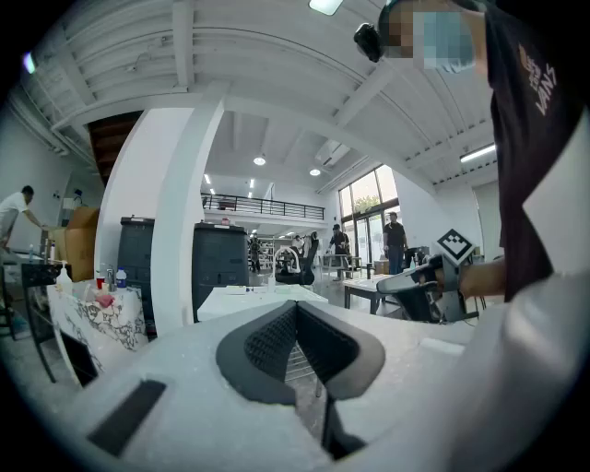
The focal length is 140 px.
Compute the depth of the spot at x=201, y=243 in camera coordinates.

approximately 1.08 m

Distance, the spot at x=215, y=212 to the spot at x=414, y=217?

approximately 7.54 m

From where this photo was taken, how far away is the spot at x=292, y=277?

approximately 1.91 m

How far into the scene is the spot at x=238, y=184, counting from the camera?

approximately 6.23 m

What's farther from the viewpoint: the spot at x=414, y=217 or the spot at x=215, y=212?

the spot at x=215, y=212

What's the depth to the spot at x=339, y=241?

approximately 3.57 m

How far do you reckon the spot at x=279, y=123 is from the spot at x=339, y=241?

approximately 4.40 m

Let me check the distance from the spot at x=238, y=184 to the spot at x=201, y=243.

approximately 6.01 m

